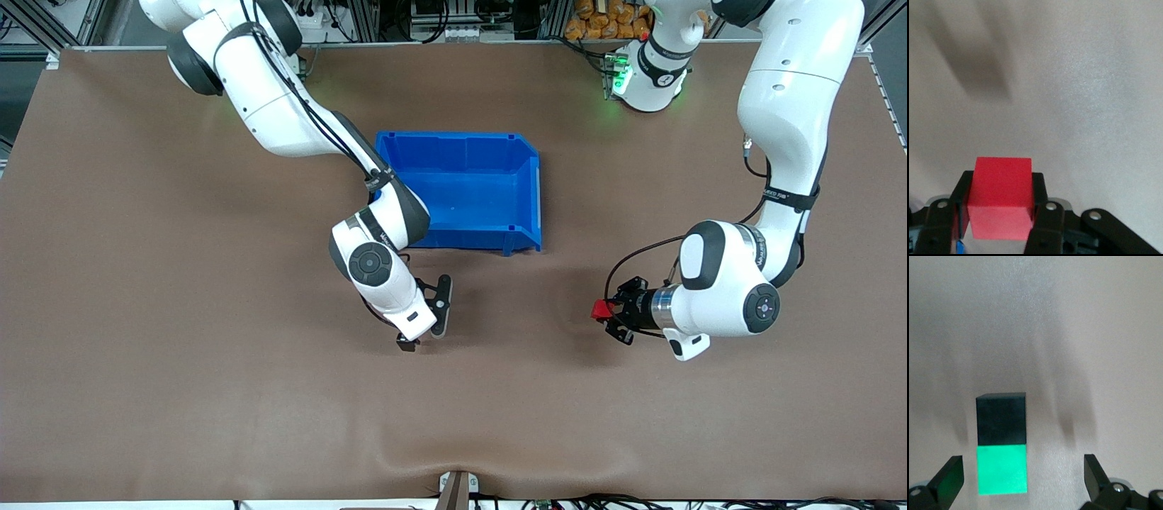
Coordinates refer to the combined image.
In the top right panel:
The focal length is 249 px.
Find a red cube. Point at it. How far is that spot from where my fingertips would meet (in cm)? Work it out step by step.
Where the fingertips would meet: at (1002, 196), depth ≈ 16.4 cm
Red cube: at (1002, 197), depth ≈ 13.0 cm
Forward = object depth - fingertip depth = 13.0 - 16.4 = -3.4 cm
Right of the fingertips ≈ 0.2 cm
Down from the fingertips ≈ -1.3 cm
Distance = sqrt(forward^2 + right^2 + down^2) = sqrt((-3.4)^2 + 0.2^2 + (-1.3)^2) = 3.6 cm
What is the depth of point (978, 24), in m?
0.182
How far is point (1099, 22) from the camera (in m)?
0.170
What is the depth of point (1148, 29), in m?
0.169
